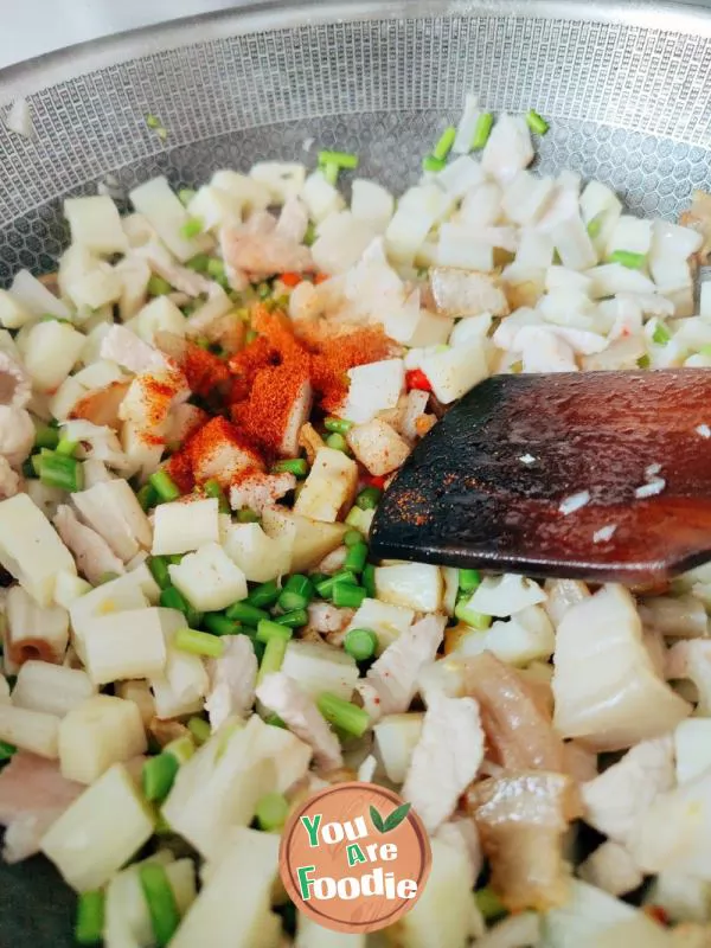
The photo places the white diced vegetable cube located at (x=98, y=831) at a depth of 10.6 inches.
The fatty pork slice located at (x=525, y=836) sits 10.4 inches from the camera.
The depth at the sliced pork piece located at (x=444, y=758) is 10.8 inches.
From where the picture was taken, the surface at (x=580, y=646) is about 11.2 inches away.
